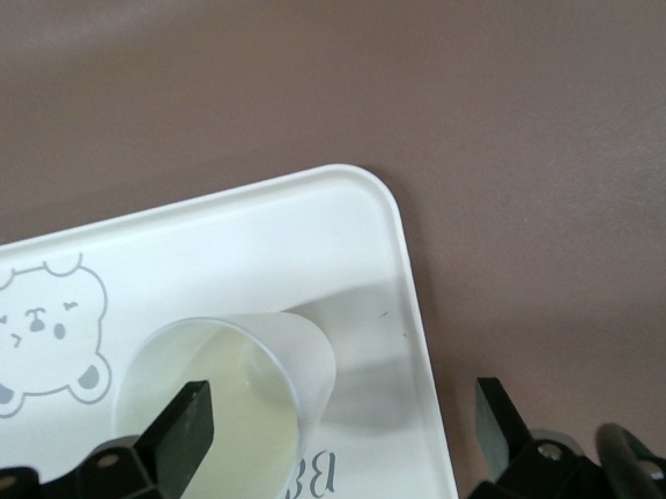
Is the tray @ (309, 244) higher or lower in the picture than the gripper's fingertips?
higher

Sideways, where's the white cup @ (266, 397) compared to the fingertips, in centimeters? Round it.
left: 4 centimeters

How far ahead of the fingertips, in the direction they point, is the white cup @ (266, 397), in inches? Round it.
about 3 inches

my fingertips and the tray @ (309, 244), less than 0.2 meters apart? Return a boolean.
true

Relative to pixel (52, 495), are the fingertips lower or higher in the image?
higher

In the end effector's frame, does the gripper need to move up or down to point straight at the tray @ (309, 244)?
up

